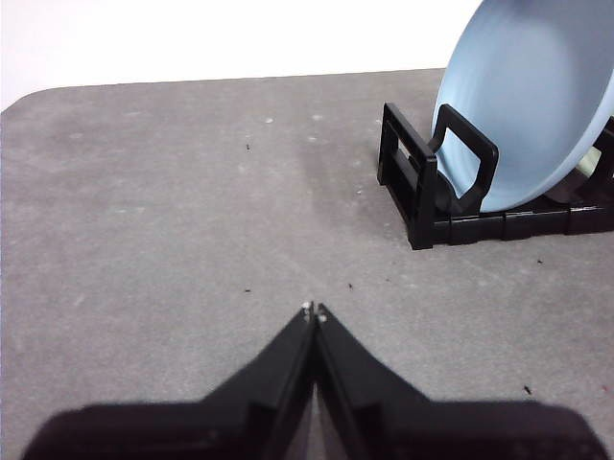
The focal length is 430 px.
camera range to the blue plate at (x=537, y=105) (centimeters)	33
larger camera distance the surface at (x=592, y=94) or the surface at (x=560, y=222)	surface at (x=560, y=222)
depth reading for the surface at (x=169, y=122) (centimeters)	56
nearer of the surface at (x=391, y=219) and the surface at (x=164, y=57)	surface at (x=391, y=219)
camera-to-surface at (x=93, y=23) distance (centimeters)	64
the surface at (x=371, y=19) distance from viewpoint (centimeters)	69
